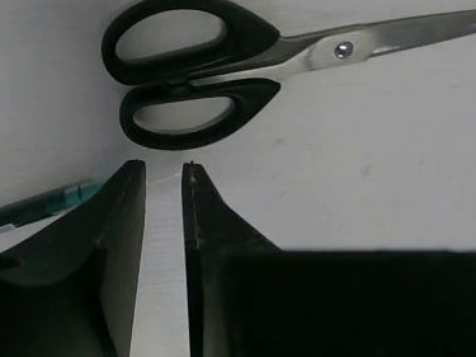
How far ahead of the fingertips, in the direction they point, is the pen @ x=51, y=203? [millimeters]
The pen @ x=51, y=203 is 25 mm ahead.
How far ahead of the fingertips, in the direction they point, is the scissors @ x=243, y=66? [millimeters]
The scissors @ x=243, y=66 is 50 mm ahead.
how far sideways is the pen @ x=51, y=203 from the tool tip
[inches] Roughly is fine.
Best guess: 2 in to the left.
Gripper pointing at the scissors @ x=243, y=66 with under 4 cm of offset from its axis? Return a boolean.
true
